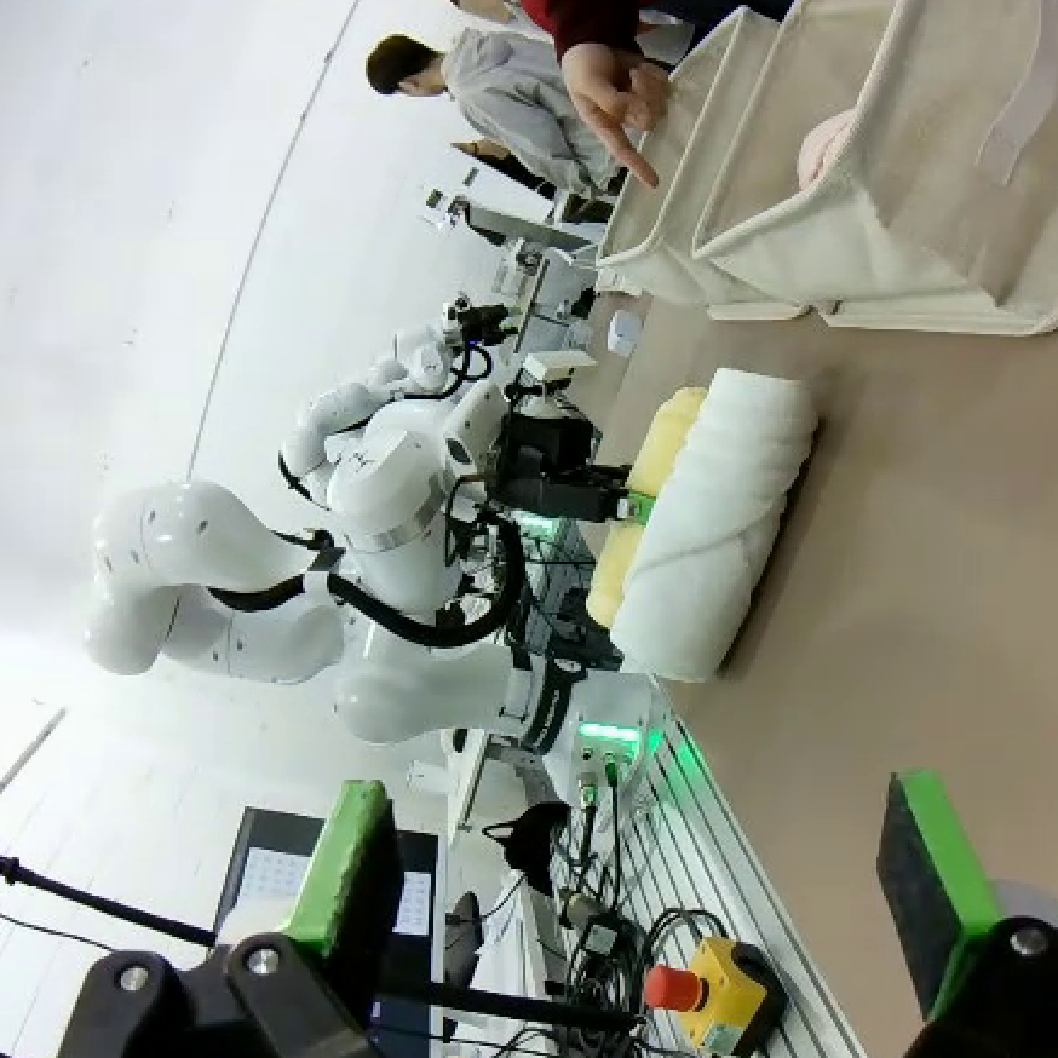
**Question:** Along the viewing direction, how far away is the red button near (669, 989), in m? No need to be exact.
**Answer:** The red button near (669, 989) sits about 0.65m away.

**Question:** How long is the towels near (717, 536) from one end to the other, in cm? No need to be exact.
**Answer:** around 21cm

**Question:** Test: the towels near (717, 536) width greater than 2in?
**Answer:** Yes.

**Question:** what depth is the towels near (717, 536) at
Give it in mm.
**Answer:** I'd say 563mm.

